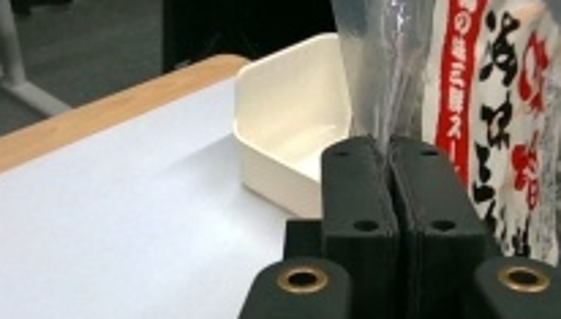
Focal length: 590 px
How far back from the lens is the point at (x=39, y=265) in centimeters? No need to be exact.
Roughly 39 cm
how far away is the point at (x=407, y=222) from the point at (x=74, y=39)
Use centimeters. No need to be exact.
Roughly 233 cm
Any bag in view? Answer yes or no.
Yes
